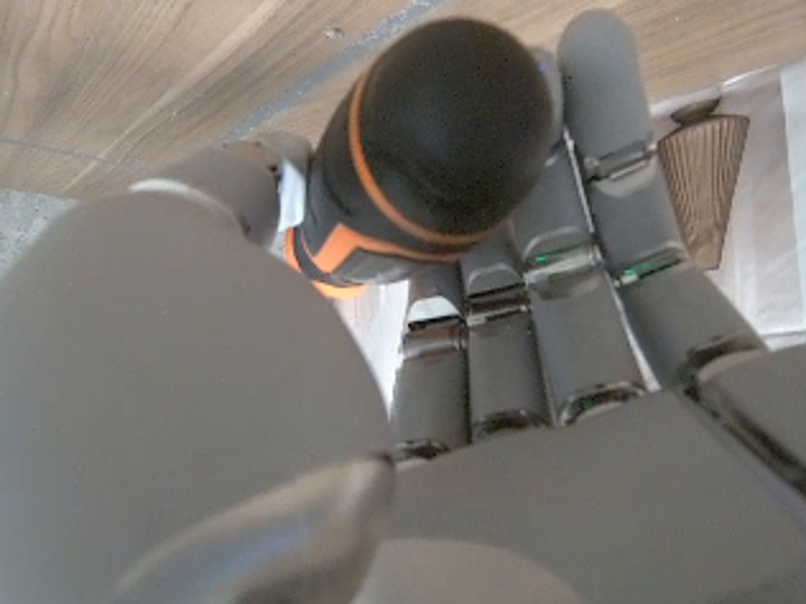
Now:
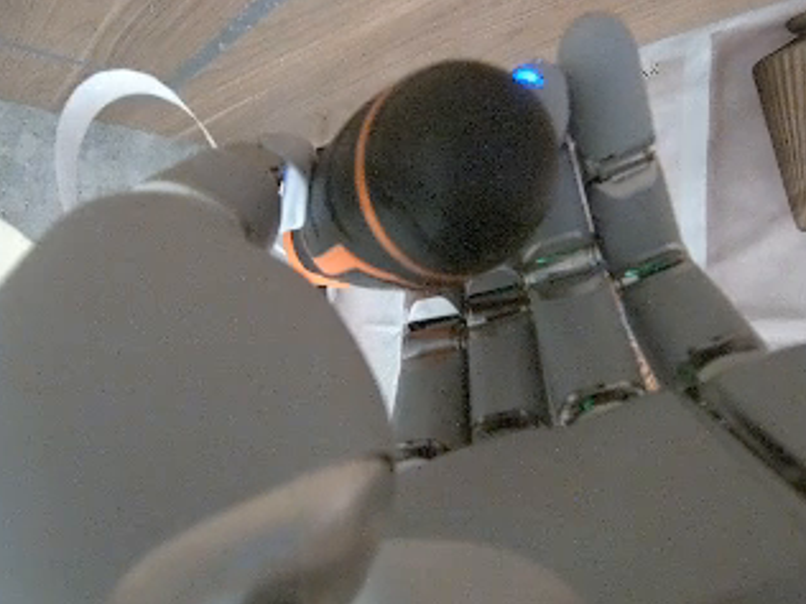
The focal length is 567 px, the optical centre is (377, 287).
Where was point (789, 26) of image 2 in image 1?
[673, 118]
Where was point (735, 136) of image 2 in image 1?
hidden
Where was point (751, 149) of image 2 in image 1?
hidden
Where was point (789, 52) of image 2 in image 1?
[676, 136]
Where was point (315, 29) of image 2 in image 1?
[306, 128]
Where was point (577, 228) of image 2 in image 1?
moved
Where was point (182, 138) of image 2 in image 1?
hidden
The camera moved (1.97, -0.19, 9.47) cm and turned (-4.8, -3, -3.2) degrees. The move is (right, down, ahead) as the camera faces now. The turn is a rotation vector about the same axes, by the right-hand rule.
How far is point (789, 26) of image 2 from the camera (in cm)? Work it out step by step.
Match in image 1: (673, 118)
Lens distortion: small, but non-square pixels can throw off triangulation
Depth ≈ 38.2 cm
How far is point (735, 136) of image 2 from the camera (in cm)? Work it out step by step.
Match in image 1: hidden, so can't triangulate
Depth ≈ 40.3 cm
